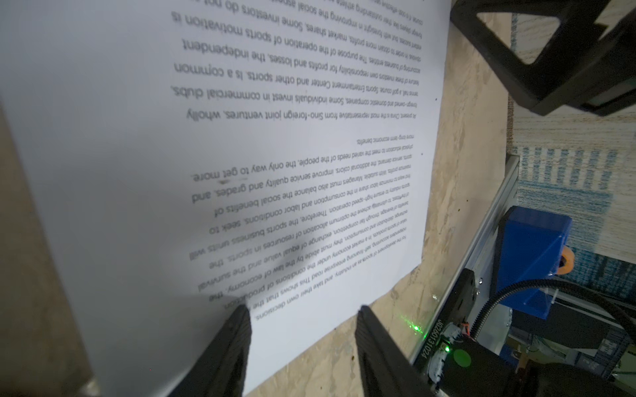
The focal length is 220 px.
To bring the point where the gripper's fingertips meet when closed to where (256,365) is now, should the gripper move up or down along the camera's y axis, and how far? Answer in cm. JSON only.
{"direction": "down", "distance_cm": 2.7}

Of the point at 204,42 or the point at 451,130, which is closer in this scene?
the point at 204,42

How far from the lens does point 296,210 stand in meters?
0.10

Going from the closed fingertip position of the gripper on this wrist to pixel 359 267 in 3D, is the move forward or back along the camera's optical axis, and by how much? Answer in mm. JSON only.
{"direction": "forward", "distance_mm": 48}

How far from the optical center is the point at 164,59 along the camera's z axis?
0.06 meters

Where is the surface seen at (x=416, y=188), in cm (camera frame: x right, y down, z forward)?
(8.2, -0.3, 16.8)

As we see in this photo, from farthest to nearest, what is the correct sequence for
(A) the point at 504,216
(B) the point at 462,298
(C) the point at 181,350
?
(A) the point at 504,216
(B) the point at 462,298
(C) the point at 181,350

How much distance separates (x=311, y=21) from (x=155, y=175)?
8.0cm

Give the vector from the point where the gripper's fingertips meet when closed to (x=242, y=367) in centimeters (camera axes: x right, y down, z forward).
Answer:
(-2.4, 1.0, -1.2)

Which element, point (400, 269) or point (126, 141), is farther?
point (400, 269)

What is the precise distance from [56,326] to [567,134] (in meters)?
0.50

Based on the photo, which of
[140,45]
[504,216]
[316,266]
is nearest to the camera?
[140,45]

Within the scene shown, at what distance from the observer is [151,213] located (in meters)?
0.07

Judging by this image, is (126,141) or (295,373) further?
(295,373)

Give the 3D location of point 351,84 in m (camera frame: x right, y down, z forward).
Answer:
(0.021, -0.050, 0.108)

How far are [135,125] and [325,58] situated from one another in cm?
7.5

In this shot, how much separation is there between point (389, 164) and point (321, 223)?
60 mm

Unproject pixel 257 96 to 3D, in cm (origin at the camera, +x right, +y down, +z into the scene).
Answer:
(-1.9, -3.3, 8.2)

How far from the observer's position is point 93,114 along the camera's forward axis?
5.7 cm

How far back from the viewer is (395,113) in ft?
0.44

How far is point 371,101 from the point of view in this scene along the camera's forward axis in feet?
0.39

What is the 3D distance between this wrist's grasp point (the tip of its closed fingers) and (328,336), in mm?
55

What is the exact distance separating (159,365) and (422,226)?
186 mm

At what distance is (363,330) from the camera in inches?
3.33

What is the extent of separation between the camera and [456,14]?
0.15 metres

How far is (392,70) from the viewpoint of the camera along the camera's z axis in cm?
12.4

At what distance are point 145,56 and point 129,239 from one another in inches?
1.96
